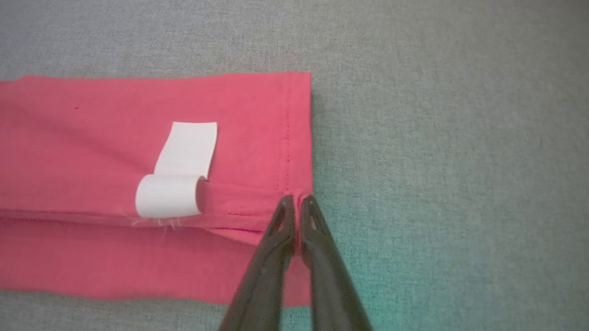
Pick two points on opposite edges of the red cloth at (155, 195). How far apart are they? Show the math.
Actual size ≈ 12.7 cm
Edge pixels: (155, 79), (155, 296)
Size in pixels = 296 − 79 = 217 px
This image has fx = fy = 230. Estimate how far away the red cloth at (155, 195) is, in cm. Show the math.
Depth = focal length × actual size / size in pixels = 230 × 12.7 / 217 = 13.5 cm
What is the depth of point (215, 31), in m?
0.166
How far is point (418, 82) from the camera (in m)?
0.152
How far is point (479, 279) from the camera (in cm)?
12.1
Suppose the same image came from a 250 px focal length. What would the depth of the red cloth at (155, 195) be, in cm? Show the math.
Depth = focal length × actual size / size in pixels = 250 × 12.7 / 217 = 14.6 cm
